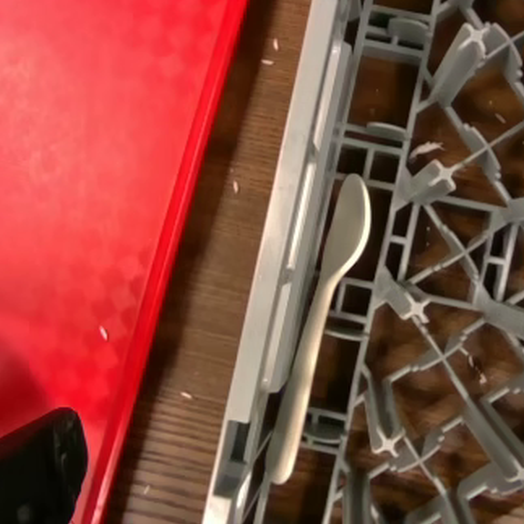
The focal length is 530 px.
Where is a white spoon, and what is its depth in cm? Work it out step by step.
Pixel: (349, 227)
Opposite edges: (280, 482), (362, 180)
Size in pixels = √((362 − 280)² + (482 − 180)²) = 313 px
True size ≈ 15.3 cm
Depth = focal length × true size / size in pixels = 530 × 15.3 / 313 = 25.9 cm
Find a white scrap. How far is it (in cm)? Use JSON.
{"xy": [429, 146], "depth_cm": 28.6}
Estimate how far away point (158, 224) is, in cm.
29.3
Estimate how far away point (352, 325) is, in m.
0.28
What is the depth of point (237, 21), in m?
0.28
